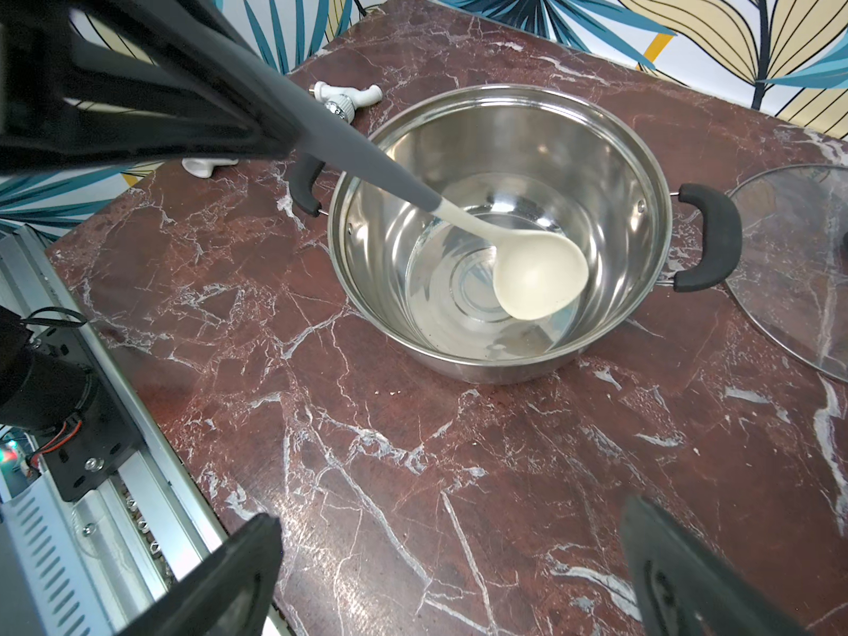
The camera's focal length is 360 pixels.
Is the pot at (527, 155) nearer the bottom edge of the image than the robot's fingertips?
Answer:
No
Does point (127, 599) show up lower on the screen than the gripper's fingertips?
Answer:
Yes
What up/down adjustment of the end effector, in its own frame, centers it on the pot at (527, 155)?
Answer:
0.059 meters up
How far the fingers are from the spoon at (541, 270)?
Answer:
Approximately 0.234 meters
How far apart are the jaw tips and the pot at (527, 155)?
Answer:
Approximately 0.336 meters
